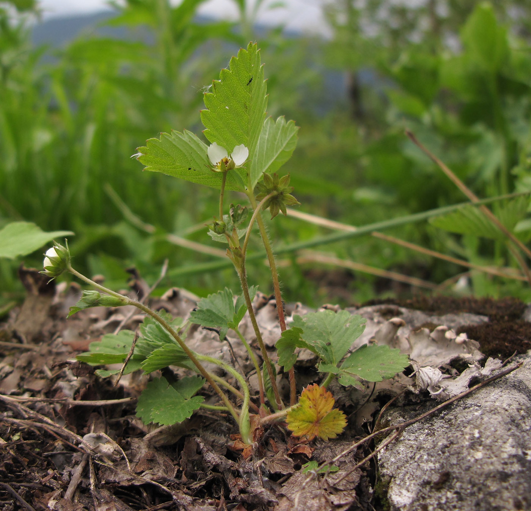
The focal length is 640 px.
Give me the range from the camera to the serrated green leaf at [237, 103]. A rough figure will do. 19cm
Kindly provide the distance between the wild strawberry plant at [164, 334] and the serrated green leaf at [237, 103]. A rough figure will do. 8cm
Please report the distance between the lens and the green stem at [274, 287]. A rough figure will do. 21cm
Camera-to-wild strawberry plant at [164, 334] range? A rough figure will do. 21cm
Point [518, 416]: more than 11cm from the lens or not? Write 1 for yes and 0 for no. 1
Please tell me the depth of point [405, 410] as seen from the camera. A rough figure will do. 21cm
